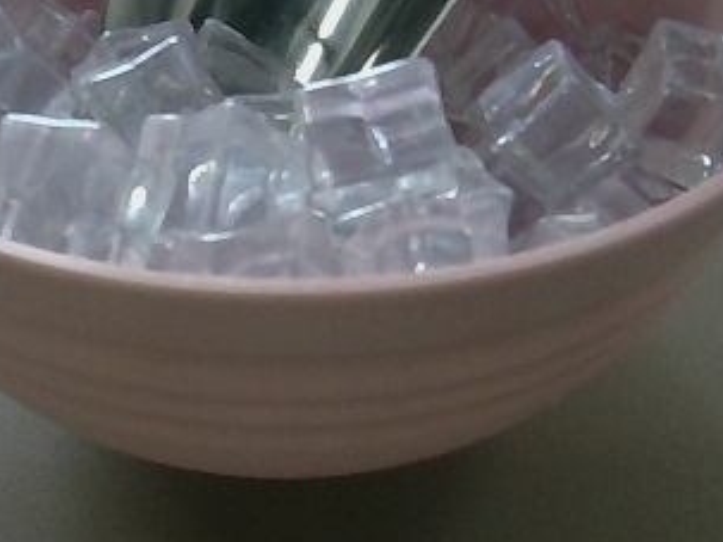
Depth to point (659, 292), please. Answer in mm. ~179 mm
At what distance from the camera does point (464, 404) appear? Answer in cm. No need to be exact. ~17 cm
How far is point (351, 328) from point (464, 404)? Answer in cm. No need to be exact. ~4 cm
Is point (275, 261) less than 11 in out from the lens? yes
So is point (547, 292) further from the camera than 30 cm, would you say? no
